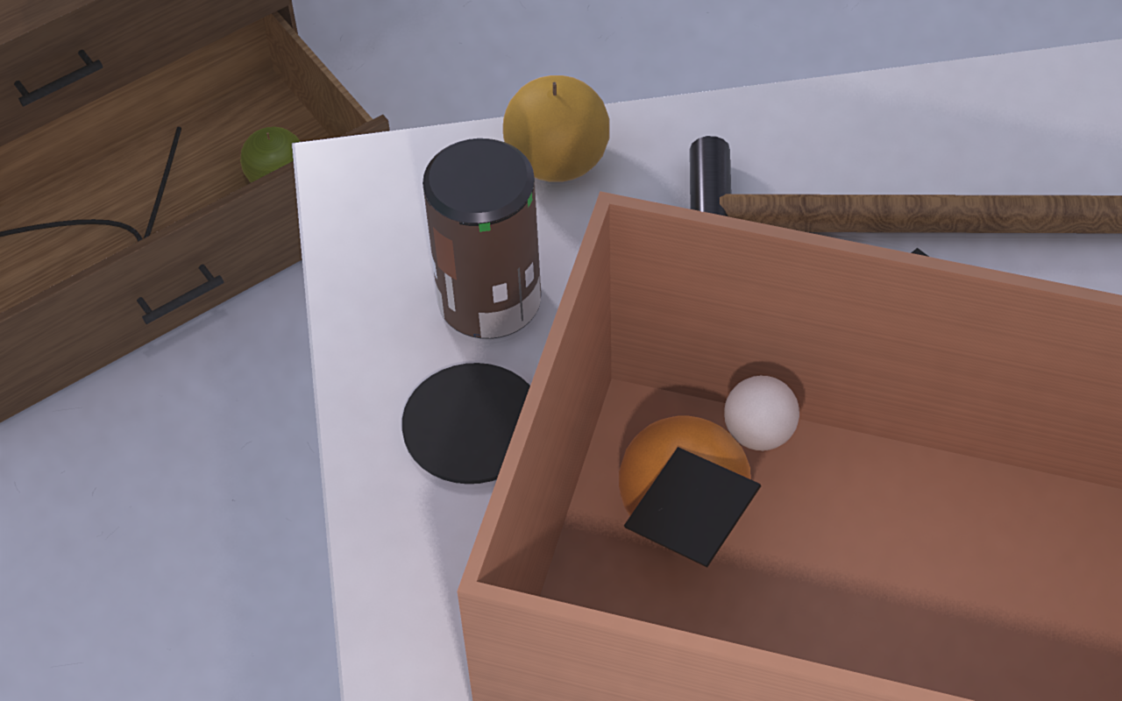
distance camera point x=806, y=157
[A] 1.34 m
[B] 5.59 m
[C] 2.73 m
=> [A]
Find the depth of the ball at x=762, y=413.
[A] 0.51 m
[B] 1.12 m
=> [B]
What's the distance to the coaster at x=464, y=421 from the camera position?
[A] 1.21 m
[B] 3.44 m
[C] 0.72 m
[D] 2.04 m
=> [A]
Need depth of the can at x=483, y=237 from the camera.
[A] 1.17 m
[B] 0.77 m
=> [A]
Tell me the distance from the viewpoint to the tile at x=692, y=506.
[A] 1.08 m
[B] 1.71 m
=> [A]
In terms of distance to the camera, which is greater: point x=1008, y=342 or point x=849, y=233?
[A] point x=1008, y=342
[B] point x=849, y=233
=> [B]
